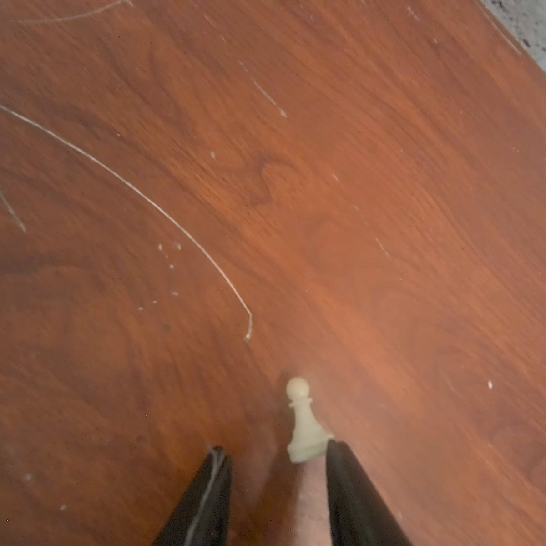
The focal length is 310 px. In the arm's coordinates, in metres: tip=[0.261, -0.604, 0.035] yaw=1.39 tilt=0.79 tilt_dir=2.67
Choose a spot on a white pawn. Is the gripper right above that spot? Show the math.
White pawn: at (303, 421)
Spot straight below the gripper: (275, 443)
Gap right in the image ≈ 0.009 m
Gap up in the image ≈ 0.007 m
Image right, in the arm's axes = (cos(yaw), sin(yaw)) = (cos(1.39), sin(1.39)) = (0.180, 0.984)
Image up, in the arm's axes = (-sin(yaw), cos(yaw)) = (-0.984, 0.180)
Move = gap right × image right + gap up × image up = 0.009 × (0.180, 0.984) + 0.007 × (-0.984, 0.180) = (-0.005, 0.010) m
New position = tip + move = (0.261, -0.604) + (-0.005, 0.010) = (0.256, -0.594) m
Distance to move = √((-0.005)² + 0.010²) = 0.011 m
Lined up (within 0.02 m)? 0.011 < 0.02, so yes
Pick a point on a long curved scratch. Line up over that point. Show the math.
Long curved scratch: at (135, 189)
Spot straight below the gripper: (275, 443)
Gap right in the image ≈ -0.054 m
Gap up in the image ≈ 0.082 m
Image right, in the arm's axes = (cos(yaw), sin(yaw)) = (cos(1.39), sin(1.39)) = (0.180, 0.984)
Image up, in the arm's axes = (-sin(yaw), cos(yaw)) = (-0.984, 0.180)
Move = gap right × image right + gap up × image up = -0.054 × (0.180, 0.984) + 0.082 × (-0.984, 0.180) = (-0.090, -0.038) m
New position = tip + move = (0.261, -0.604) + (-0.090, -0.038) = (0.171, -0.642) m
Distance to move = √((-0.090)² + (-0.038)²) = 0.098 m
Lined up before the move (within 0.02 m)? 0.098 ≥ 0.02, so no
